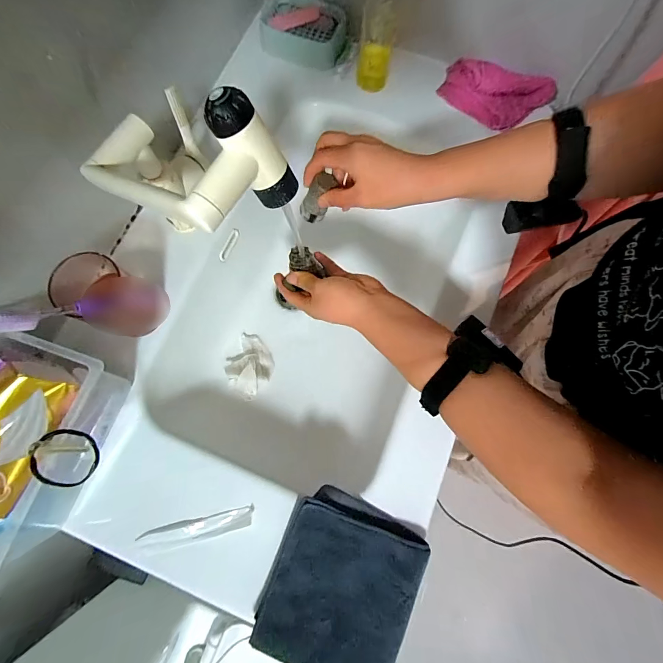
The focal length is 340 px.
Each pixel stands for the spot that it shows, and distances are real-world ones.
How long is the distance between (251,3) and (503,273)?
0.560 meters

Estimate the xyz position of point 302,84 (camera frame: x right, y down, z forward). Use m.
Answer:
(-0.047, -0.402, 0.560)

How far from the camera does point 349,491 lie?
16.16 inches

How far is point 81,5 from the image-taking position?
46.5 cm

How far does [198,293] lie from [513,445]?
452mm

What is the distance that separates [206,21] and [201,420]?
606 mm

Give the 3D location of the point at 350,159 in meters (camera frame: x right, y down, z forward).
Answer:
(0.018, -0.165, 0.330)

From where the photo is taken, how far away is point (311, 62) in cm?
54.7

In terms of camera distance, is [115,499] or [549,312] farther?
[115,499]

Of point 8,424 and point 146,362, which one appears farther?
point 146,362

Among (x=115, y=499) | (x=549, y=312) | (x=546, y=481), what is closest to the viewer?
(x=546, y=481)

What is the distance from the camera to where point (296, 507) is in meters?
0.392

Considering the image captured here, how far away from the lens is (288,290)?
0.416 meters

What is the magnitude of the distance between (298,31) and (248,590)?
768 mm

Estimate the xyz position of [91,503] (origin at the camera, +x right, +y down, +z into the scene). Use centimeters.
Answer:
(-27.5, 19.8, 39.4)

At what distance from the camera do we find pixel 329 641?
1.132 ft

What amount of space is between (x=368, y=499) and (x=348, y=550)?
2.24 inches

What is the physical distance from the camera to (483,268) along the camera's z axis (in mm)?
470

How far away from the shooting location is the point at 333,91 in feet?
1.766

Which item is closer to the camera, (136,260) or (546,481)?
(546,481)

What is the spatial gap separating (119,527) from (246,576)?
15.6 cm

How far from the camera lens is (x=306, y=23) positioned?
0.535 metres

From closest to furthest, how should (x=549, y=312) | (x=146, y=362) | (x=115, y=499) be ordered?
(x=549, y=312)
(x=115, y=499)
(x=146, y=362)
